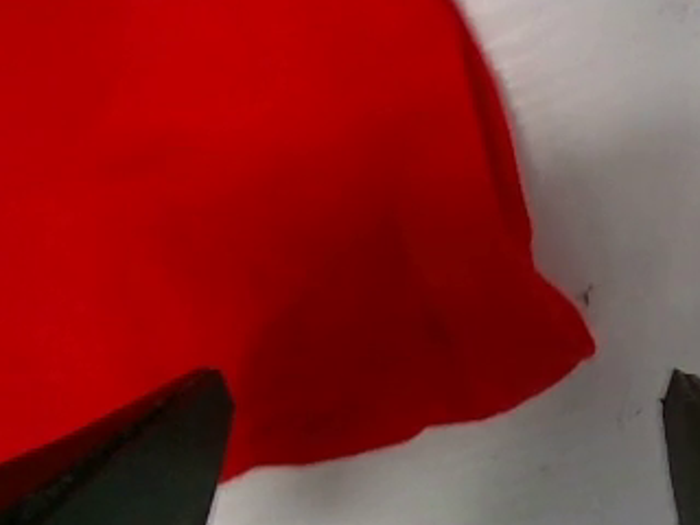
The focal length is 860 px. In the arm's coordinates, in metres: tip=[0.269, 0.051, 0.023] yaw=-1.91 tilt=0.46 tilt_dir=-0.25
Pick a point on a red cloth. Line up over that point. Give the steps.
Red cloth: pixel (143, 112)
Going straight down, the gripper lands at: (450, 363)
Offset right in the image ≈ -0.051 m
Offset up in the image ≈ 0.046 m
Image right, in the arm's axes = (cos(yaw), sin(yaw)) = (cos(-1.91), sin(-1.91)) = (-0.333, -0.943)
Image up, in the arm's axes = (-sin(yaw), cos(yaw)) = (0.943, -0.333)
Move = offset right × image right + offset up × image up = -0.051 × (-0.333, -0.943) + 0.046 × (0.943, -0.333) = (0.060, 0.033) m
Goal = tip + move = (0.269, 0.051) + (0.060, 0.033) = (0.329, 0.084) m
Length of the move = √(0.060² + 0.033²) = 0.068 m
Lined up to begin with (within 0.02 m)? 0.068 ≥ 0.02, so no
